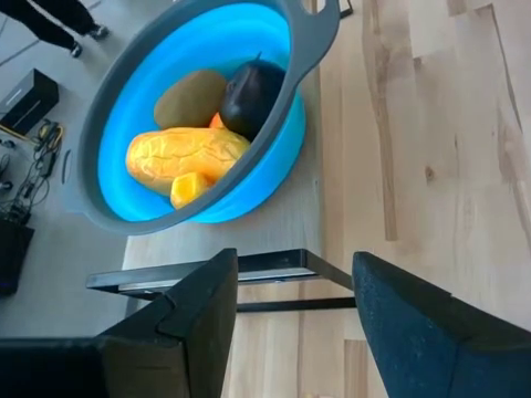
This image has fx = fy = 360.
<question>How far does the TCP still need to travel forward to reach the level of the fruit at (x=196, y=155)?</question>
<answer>14.5 centimeters</answer>
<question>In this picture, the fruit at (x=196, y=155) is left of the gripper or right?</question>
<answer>left</answer>
